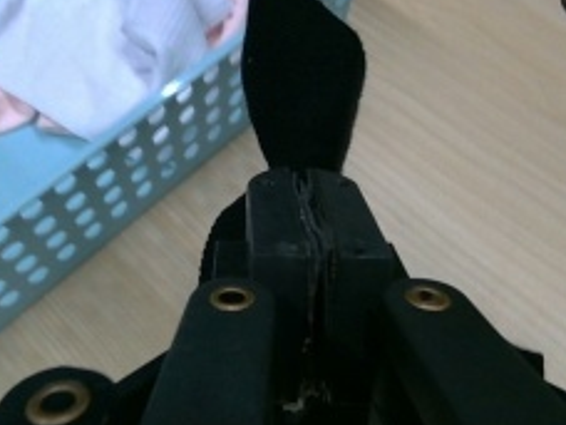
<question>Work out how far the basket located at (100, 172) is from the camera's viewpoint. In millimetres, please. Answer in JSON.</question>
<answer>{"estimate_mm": 210}</answer>
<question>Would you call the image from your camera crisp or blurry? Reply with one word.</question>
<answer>Blurry</answer>
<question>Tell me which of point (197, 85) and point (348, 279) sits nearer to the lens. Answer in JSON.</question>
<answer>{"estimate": "point (348, 279)"}</answer>
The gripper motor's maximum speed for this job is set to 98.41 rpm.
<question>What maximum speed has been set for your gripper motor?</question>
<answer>98.41 rpm</answer>
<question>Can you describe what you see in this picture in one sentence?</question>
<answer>My black gripper is closed on a piece of black material above a light wood-look surface, beside a light blue basket with holes in its side and pale fabric items inside.</answer>
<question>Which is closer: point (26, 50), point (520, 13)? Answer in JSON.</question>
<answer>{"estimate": "point (26, 50)"}</answer>
